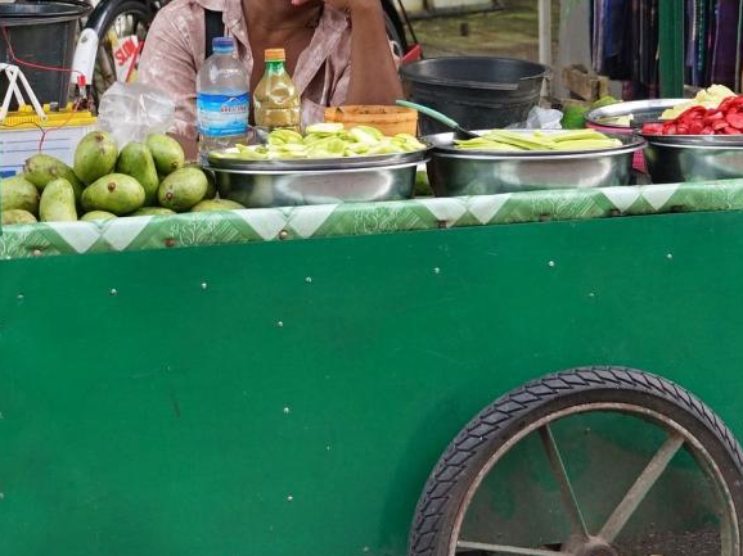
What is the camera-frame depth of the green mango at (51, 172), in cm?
357.2
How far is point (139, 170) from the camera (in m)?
3.572
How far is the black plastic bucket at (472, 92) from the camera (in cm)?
451.6
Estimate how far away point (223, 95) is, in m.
3.982
